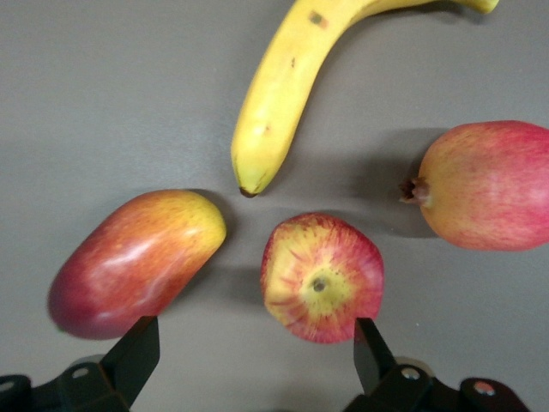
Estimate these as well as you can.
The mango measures 2.4 inches across.
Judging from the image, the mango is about 4.5 inches long.
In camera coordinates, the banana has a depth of 7.5 inches.
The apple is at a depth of 6.8 inches.
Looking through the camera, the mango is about 7.2 inches away.
